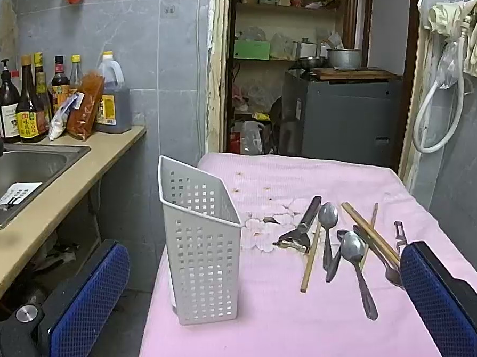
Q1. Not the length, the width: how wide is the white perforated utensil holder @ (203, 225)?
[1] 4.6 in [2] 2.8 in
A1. [2]

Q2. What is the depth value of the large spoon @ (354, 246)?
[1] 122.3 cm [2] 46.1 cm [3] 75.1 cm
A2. [2]

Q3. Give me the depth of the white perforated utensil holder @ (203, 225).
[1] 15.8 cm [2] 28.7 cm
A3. [2]

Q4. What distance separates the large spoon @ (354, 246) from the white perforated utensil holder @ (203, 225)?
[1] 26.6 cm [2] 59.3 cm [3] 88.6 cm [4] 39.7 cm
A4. [1]

